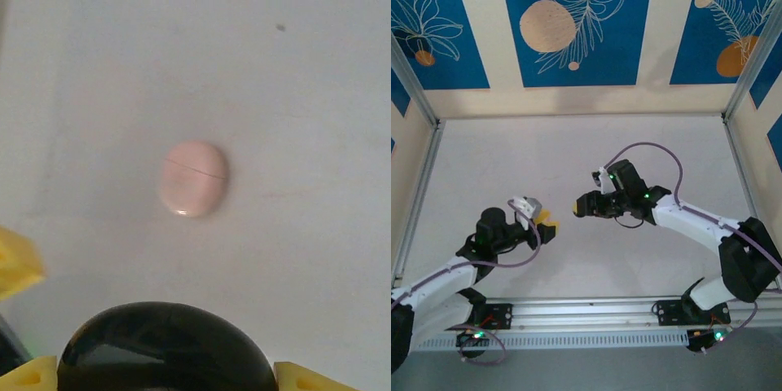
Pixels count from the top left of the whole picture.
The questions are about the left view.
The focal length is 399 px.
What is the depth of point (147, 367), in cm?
7.2
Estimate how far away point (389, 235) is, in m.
0.18
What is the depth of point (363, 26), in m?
0.19
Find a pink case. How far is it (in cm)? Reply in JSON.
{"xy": [195, 178], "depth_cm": 24.5}
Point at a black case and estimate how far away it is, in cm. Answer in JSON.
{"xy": [167, 377], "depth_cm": 7.1}
